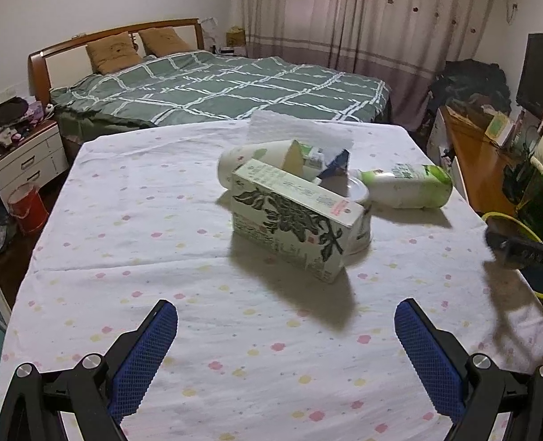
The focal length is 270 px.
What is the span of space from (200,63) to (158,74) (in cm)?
47.3

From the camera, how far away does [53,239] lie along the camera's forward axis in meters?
0.26

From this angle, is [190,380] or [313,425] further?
[190,380]

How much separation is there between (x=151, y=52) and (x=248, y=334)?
8.805 ft

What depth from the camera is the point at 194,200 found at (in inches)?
12.87

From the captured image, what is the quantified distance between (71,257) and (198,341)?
18.2 centimetres

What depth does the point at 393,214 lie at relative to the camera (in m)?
0.33

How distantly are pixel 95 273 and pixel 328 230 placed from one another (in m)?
0.23

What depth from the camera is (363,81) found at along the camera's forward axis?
1819 mm

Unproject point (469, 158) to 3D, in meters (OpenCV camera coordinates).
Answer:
(0.907, -0.296, 0.999)

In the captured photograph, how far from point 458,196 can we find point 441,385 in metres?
0.42

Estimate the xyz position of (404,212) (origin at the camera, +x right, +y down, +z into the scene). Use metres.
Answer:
(0.177, -0.012, 0.335)

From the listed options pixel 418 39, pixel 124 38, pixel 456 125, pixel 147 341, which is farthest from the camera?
pixel 418 39

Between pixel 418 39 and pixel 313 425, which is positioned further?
pixel 418 39

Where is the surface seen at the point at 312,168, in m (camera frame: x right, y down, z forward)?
(0.050, -0.064, 0.332)

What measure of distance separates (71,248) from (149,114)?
40.30 inches

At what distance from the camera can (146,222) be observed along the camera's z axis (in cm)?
29.2

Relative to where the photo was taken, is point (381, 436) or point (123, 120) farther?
point (123, 120)

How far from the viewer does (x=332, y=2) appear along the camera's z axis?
2281mm

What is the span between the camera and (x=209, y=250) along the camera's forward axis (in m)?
0.27

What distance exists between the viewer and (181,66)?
6.450 feet

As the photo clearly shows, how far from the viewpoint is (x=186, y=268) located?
248mm

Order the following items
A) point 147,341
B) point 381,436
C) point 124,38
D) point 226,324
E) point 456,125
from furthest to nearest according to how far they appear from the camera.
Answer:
point 124,38 > point 456,125 > point 226,324 > point 381,436 > point 147,341
